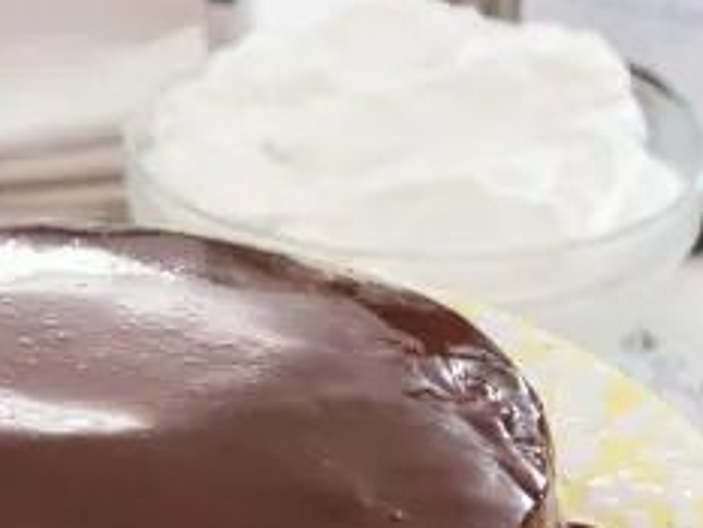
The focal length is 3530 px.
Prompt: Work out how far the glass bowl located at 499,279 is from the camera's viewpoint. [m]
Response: Approx. 0.929 meters.

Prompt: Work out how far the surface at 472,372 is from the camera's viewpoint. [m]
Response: Approx. 0.781 meters.

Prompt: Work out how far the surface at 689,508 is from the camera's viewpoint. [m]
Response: Approx. 0.786 meters.

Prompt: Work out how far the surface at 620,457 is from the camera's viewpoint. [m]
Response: Approx. 0.809 meters.

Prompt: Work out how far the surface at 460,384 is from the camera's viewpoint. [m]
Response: Approx. 0.775 meters.

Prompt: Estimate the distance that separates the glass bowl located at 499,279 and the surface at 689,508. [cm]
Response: Approx. 15.6 centimeters.

